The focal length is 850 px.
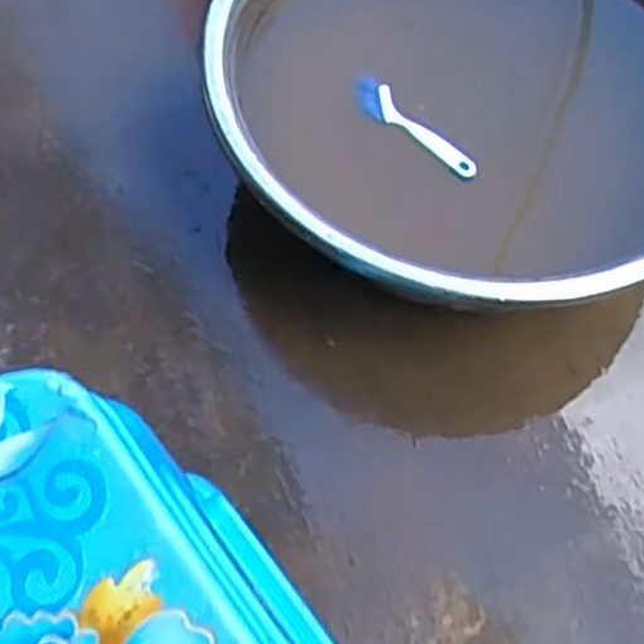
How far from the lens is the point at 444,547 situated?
2.899 ft

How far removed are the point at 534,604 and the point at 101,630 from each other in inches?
23.06

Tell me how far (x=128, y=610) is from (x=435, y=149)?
0.662 m

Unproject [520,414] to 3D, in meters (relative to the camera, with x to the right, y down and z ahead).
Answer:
(0.241, 0.112, 1.029)

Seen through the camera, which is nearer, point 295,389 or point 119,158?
point 295,389

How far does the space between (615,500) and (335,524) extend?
299 mm

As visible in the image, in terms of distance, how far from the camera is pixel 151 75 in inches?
45.67

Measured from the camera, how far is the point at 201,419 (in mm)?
925

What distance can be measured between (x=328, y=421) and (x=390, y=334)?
11.9 cm

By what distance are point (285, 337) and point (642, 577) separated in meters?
0.456

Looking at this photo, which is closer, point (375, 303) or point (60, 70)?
point (375, 303)

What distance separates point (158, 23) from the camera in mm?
1219

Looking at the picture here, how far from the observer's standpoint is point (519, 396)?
1.004 meters

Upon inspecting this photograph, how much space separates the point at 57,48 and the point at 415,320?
2.156 feet

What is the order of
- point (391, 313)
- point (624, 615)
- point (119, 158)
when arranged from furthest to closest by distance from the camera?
point (119, 158) → point (391, 313) → point (624, 615)

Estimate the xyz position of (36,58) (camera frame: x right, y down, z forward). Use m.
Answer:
(-0.396, -0.365, 1.185)

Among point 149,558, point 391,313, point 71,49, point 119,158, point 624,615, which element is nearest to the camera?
point 149,558

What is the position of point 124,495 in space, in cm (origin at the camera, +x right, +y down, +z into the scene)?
(-9.3, 8.1, 41.1)

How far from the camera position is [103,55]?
1.192 metres

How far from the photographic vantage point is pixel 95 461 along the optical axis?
42.0 centimetres

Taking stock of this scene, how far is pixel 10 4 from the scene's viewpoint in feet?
4.026

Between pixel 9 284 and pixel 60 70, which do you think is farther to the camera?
pixel 60 70

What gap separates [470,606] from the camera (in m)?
0.857
